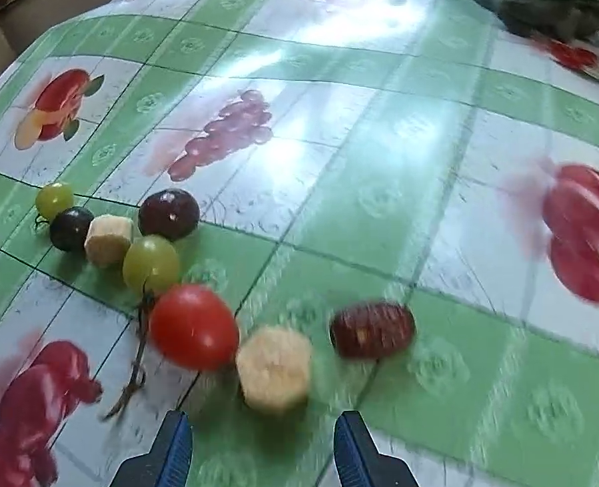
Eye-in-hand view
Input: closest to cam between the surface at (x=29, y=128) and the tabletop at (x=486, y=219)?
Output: tabletop at (x=486, y=219)
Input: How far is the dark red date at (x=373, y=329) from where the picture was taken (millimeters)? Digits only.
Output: 135
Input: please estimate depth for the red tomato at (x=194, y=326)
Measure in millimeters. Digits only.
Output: 138
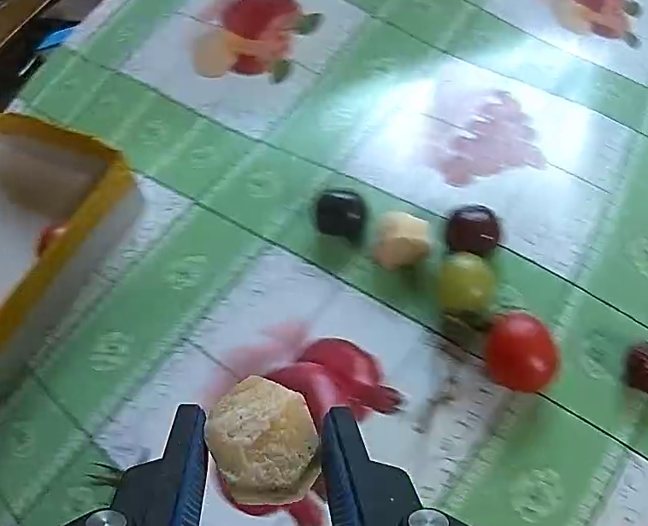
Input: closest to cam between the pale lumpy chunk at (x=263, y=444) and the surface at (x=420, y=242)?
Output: pale lumpy chunk at (x=263, y=444)
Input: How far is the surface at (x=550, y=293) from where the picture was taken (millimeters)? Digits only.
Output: 239
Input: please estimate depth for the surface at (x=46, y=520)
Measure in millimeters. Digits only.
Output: 202
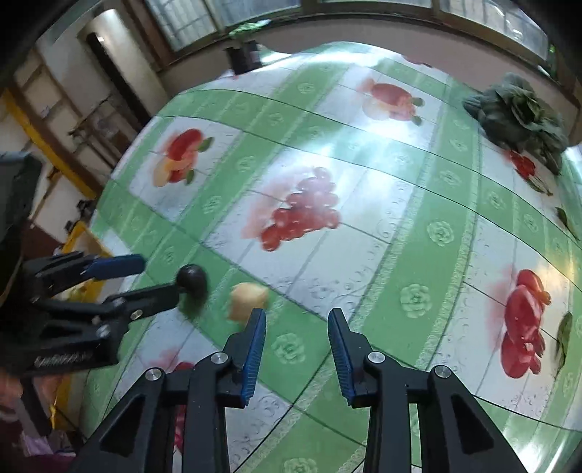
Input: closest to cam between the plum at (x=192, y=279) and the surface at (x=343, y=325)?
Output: surface at (x=343, y=325)
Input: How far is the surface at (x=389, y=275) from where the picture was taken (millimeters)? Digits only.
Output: 142
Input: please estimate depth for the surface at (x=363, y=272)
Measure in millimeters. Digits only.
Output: 147
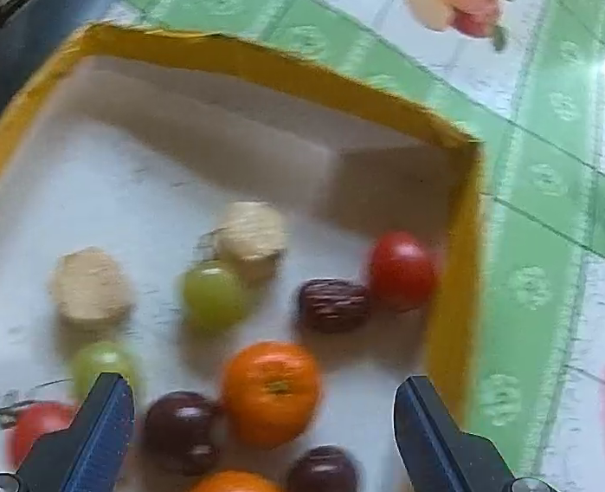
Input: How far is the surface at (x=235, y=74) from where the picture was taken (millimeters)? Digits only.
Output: 223
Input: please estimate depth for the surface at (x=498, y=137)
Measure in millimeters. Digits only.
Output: 280
